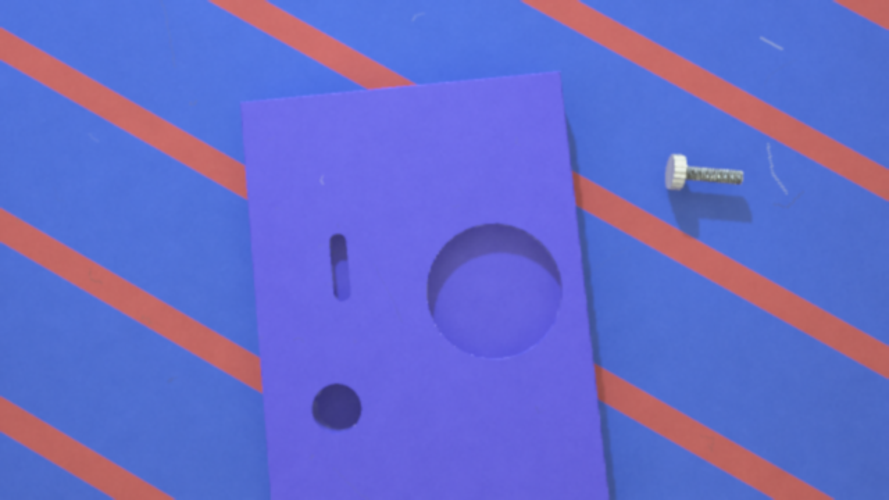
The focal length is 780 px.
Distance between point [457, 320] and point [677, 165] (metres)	0.09
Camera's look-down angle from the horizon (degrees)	85
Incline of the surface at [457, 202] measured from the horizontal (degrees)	0
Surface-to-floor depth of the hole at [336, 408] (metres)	0.01
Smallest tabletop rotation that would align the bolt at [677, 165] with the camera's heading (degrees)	84
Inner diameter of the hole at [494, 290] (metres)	0.05
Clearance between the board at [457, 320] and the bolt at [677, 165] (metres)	0.03
